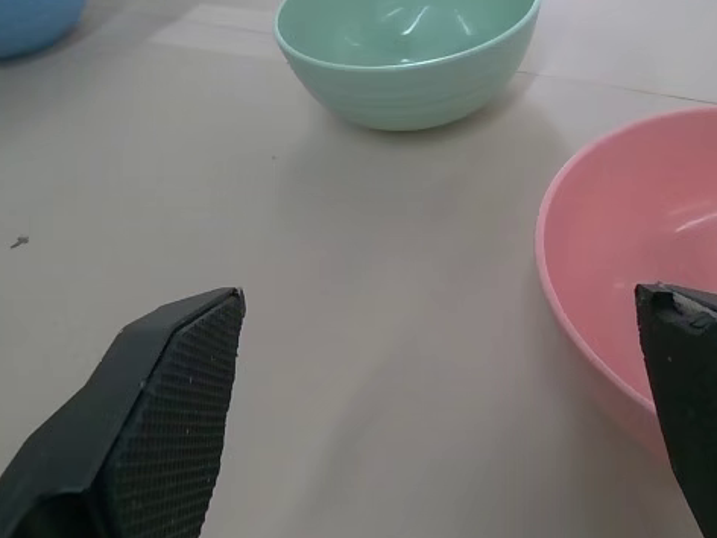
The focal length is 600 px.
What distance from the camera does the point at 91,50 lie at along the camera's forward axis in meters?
0.432

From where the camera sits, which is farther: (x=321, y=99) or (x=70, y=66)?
(x=70, y=66)

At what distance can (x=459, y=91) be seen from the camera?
0.875 feet

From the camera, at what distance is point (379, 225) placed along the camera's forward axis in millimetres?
268

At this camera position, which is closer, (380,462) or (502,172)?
(380,462)

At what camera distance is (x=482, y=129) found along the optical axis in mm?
299

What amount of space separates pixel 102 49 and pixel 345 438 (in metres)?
0.362

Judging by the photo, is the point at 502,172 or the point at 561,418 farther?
the point at 502,172

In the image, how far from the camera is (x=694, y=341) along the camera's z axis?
0.260 feet

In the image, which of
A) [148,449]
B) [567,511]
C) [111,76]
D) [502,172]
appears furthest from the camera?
[111,76]

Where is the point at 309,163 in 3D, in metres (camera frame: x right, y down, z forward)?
(-0.025, -0.054, 0.305)

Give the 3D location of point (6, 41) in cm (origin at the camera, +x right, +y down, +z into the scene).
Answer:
(-24.3, -15.7, 41.3)

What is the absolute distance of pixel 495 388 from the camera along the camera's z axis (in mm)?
207

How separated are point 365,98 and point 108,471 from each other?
9.10 inches

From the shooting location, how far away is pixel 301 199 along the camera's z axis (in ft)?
0.946

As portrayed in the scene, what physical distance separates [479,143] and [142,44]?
27.3 centimetres

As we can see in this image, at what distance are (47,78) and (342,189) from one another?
0.261m

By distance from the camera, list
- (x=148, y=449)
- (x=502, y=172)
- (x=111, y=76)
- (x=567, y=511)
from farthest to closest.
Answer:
1. (x=111, y=76)
2. (x=502, y=172)
3. (x=567, y=511)
4. (x=148, y=449)

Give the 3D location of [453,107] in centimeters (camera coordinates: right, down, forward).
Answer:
(4.4, -7.6, 27.5)

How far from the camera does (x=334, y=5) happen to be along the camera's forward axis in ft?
1.056

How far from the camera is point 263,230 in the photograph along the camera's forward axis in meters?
0.279

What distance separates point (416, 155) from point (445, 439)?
0.484 ft

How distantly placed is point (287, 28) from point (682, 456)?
0.268 metres
